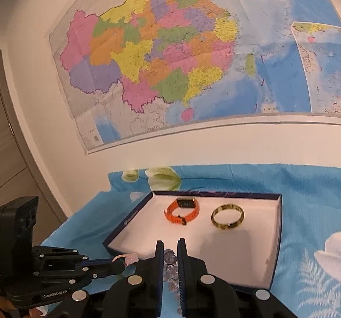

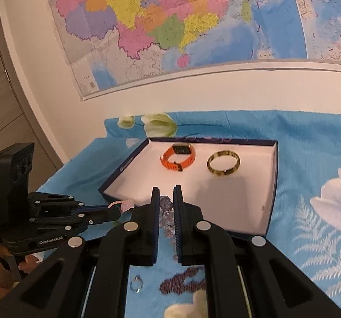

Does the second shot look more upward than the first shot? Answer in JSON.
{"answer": "no"}
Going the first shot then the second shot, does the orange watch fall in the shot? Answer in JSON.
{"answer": "no"}
